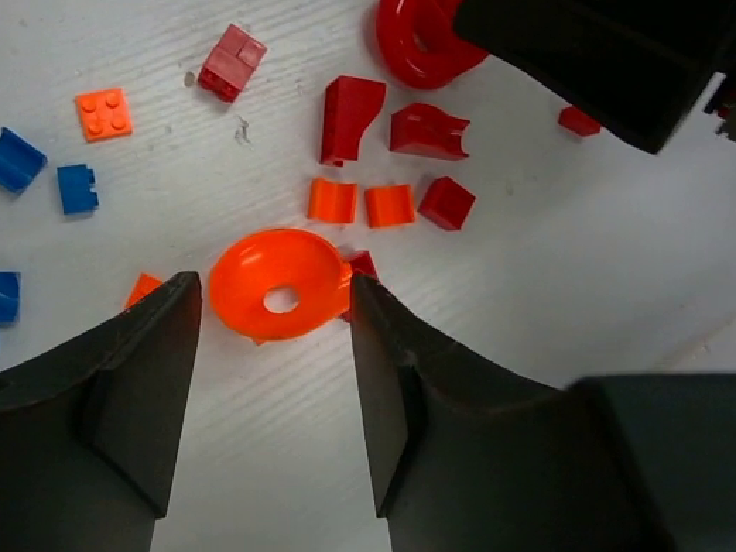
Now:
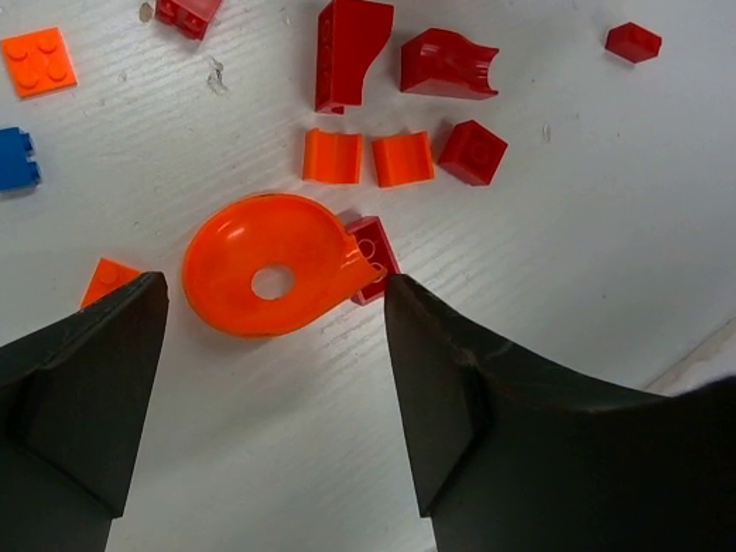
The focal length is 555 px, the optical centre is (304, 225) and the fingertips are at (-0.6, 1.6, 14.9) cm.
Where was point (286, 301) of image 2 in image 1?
[291, 315]
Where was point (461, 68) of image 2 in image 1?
[439, 134]
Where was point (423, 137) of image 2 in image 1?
[406, 189]
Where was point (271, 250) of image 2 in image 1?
[281, 273]
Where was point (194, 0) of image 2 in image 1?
[230, 73]
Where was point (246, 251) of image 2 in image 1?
[261, 273]
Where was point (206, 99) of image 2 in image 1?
[233, 149]
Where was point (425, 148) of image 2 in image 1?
[408, 198]
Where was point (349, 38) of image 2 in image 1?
[349, 107]
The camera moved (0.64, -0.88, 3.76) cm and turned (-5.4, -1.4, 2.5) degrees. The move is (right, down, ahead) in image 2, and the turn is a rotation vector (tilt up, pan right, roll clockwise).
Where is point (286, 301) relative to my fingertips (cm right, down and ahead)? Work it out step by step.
Same point in image 1: (291, 315)
Lens distortion: small
Corrected for the turn = (291, 315) rotated by (5.4, 1.4, -2.5) degrees = (307, 262)
Shift in y = 262 - 301 = -39 px
Pixels from centre = 262 - 225 = 37 px
Depth = (focal length · move down - pixels from centre · move ahead) / shift = (555 · (-0.88) - 37 · 3.76) / (-39) = (-488.4 - 139.12) / (-39) = -627.52 / (-39) = 16.1 cm
Right of the camera = (x - centre x) · depth / focal length = (286 - 304) · 16.1 / 555 = -0.5 cm
Down from the camera = (y - centre y) · depth / focal length = (301 - 225) · 16.1 / 555 = 2.2 cm
From the fingertips = (right, down, depth) - fingertips = (-0.5, 2.2, 16.1) - (-0.6, 1.6, 14.9) = (0.1, 0.6, 1.2) cm
Would closing now pinch that exact spot? maybe
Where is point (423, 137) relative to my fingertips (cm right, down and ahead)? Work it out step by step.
Same point in image 1: (406, 189)
Lens distortion: small
Corrected for the turn = (406, 189) rotated by (5.4, 1.4, -2.5) degrees = (418, 131)
Shift in y = 131 - 137 = -6 px, too small to triangulate
Depth ≈ 17.8 cm
Right of the camera = (x - centre x) · depth / focal length = (423 - 304) · 17.8 / 555 = 3.8 cm
Down from the camera = (y - centre y) · depth / focal length = (137 - 225) · 17.8 / 555 = -2.8 cm
From the fingertips = (right, down, depth) - fingertips = (3.8, -2.8, 17.8) - (-0.6, 1.6, 14.9) = (4.4, -4.4, 2.9) cm
Would closing now pinch that exact spot? no
